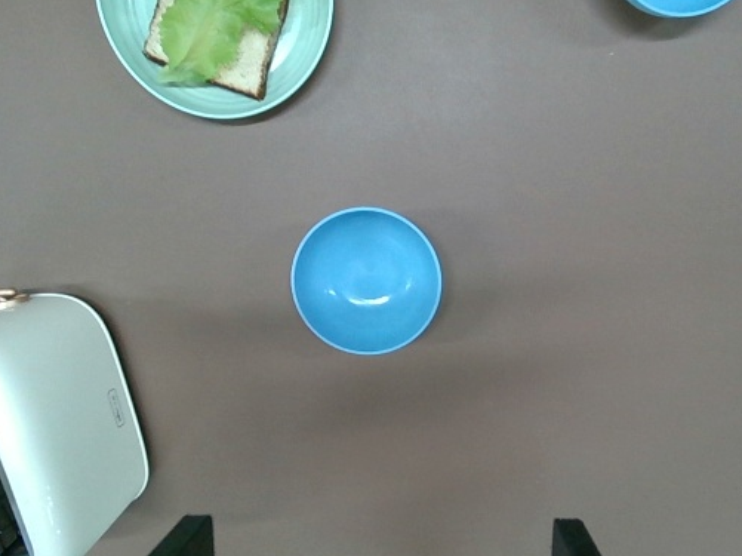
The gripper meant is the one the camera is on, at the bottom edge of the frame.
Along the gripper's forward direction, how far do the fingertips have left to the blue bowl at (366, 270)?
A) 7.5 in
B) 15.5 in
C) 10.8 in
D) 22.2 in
B
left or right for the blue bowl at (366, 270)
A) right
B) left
B
